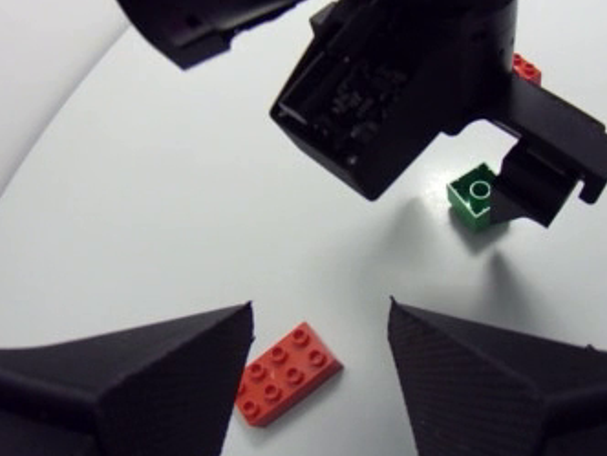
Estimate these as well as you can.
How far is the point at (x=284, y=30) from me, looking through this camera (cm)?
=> Around 44.8 cm
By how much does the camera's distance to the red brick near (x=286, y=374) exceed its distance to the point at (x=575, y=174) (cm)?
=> Around 8.9 cm
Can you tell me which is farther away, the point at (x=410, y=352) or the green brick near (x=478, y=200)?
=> The green brick near (x=478, y=200)
